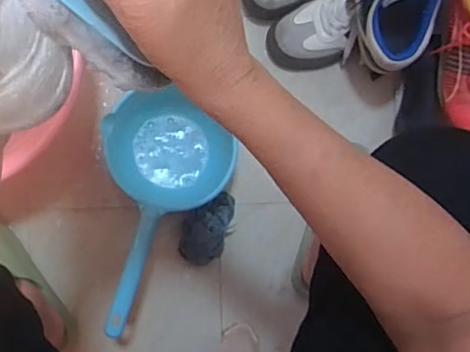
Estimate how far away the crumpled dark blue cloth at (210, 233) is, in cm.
79.4
